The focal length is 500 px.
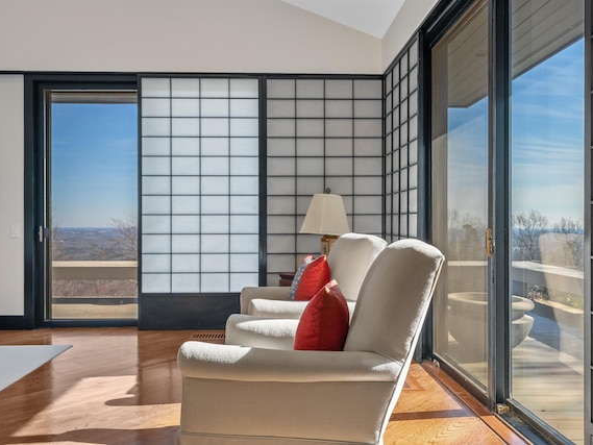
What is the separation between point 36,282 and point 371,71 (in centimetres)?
377

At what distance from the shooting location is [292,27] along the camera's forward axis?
4.74 meters

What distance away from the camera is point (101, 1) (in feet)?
15.4

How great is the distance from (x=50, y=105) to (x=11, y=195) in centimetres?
94

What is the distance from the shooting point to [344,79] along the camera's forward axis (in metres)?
4.80

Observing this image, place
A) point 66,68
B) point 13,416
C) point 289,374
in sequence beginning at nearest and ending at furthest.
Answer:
point 289,374 → point 13,416 → point 66,68

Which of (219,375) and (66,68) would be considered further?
(66,68)

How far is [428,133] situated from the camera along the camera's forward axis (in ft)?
11.8

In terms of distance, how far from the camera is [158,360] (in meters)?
3.66

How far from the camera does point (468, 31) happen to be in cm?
304

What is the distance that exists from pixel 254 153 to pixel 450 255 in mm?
2236

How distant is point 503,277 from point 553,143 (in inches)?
29.0

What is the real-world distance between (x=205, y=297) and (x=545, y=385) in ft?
10.3

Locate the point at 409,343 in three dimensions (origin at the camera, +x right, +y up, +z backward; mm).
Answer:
(363, -390, -1626)

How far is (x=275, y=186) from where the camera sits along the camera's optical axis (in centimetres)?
479

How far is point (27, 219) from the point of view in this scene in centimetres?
468

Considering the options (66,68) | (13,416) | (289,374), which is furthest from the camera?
(66,68)

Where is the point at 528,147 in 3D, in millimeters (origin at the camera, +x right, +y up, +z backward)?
(1107, 358, -2410)

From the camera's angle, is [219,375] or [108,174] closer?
[219,375]

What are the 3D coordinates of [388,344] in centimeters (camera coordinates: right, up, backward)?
(30, -39, -163)

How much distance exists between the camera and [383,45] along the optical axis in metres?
4.75

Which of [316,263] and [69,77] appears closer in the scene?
[316,263]

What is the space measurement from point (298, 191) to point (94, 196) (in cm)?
200
